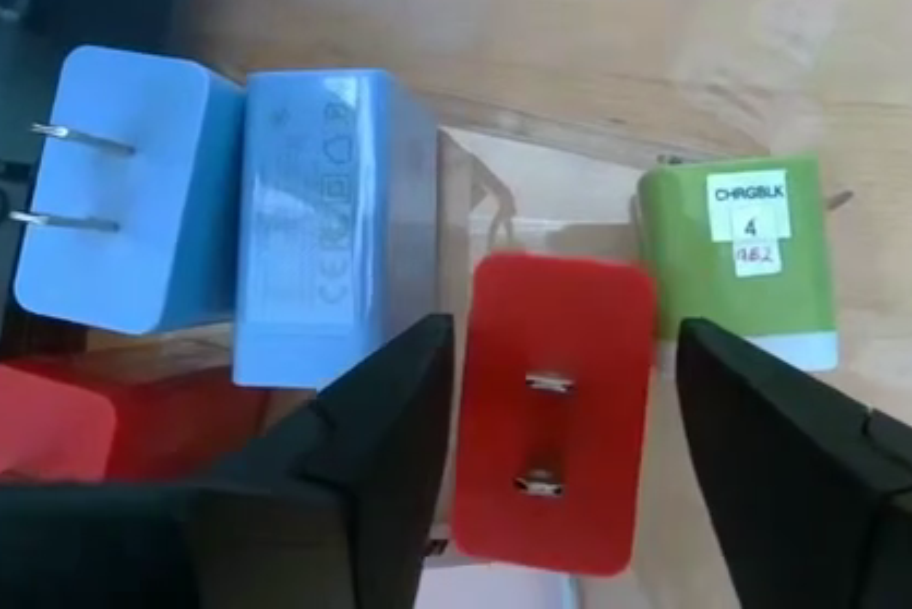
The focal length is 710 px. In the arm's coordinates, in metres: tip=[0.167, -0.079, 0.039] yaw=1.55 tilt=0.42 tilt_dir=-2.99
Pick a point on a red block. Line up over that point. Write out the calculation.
Red block: at (561, 328)
Spot straight below the gripper: (562, 346)
Offset right in the picture ~ 0.000 m
Offset up in the picture ~ 0.003 m
Picture right, in the arm's axes = (cos(yaw), sin(yaw)) = (cos(1.55), sin(1.55)) = (0.021, 1.000)
Picture up, in the arm's axes = (-sin(yaw), cos(yaw)) = (-1.000, 0.021)
Move = offset right * picture right + offset up * picture up = 0.000 * (0.021, 1.000) + 0.003 * (-1.000, 0.021) = (-0.003, 0.000) m
New position = tip + move = (0.167, -0.079) + (-0.003, 0.000) = (0.164, -0.079) m
Distance to move = sqrt((-0.003)**2 + 0.000**2) = 0.003 m
Lined up already (within 0.02 m)? 0.003 < 0.02, so yes
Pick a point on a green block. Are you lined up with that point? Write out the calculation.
Green block: at (736, 249)
Spot straight below the gripper: (562, 346)
Offset right in the picture ~ 0.031 m
Offset up in the picture ~ 0.016 m
Picture right, in the arm's axes = (cos(yaw), sin(yaw)) = (cos(1.55), sin(1.55)) = (0.021, 1.000)
Picture up, in the arm's axes = (-sin(yaw), cos(yaw)) = (-1.000, 0.021)
Move = offset right * picture right + offset up * picture up = 0.031 * (0.021, 1.000) + 0.016 * (-1.000, 0.021) = (-0.015, 0.031) m
New position = tip + move = (0.167, -0.079) + (-0.015, 0.031) = (0.152, -0.048) m
Distance to move = sqrt((-0.015)**2 + 0.031**2) = 0.034 m
Lined up (within 0.02 m)? 0.034 >= 0.02, so no
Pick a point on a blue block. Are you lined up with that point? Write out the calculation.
Blue block: at (339, 225)
Spot straight below the gripper: (562, 346)
Offset right in the picture ~ -0.037 m
Offset up in the picture ~ 0.019 m
Picture right, in the arm's axes = (cos(yaw), sin(yaw)) = (cos(1.55), sin(1.55)) = (0.021, 1.000)
Picture up, in the arm's axes = (-sin(yaw), cos(yaw)) = (-1.000, 0.021)
Move = offset right * picture right + offset up * picture up = -0.037 * (0.021, 1.000) + 0.019 * (-1.000, 0.021) = (-0.020, -0.037) m
New position = tip + move = (0.167, -0.079) + (-0.020, -0.037) = (0.147, -0.116) m
Distance to move = sqrt((-0.020)**2 + (-0.037)**2) = 0.042 m
Lined up (within 0.02 m)? 0.042 >= 0.02, so no
